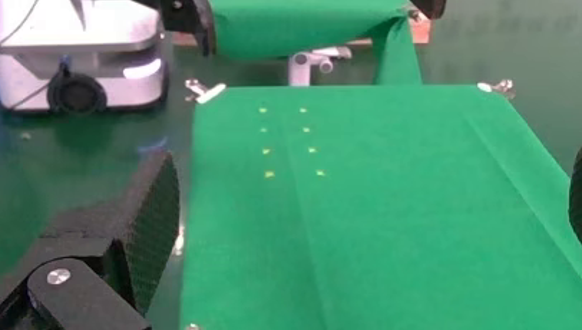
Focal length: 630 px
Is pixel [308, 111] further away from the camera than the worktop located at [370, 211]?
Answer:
yes
